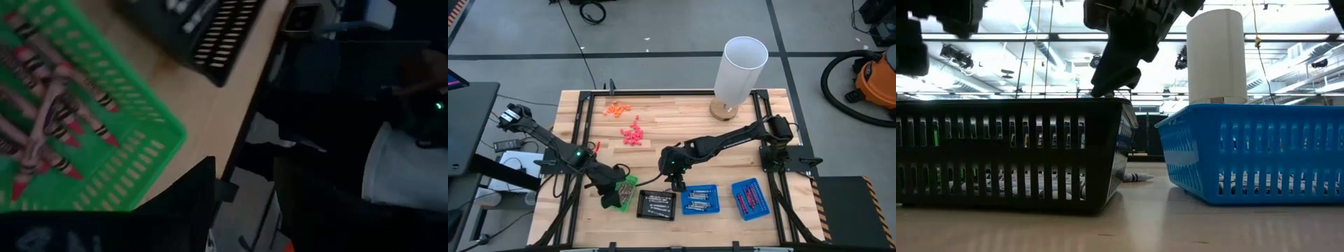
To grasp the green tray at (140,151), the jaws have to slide left.
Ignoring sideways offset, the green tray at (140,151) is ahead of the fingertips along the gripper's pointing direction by 69 mm.
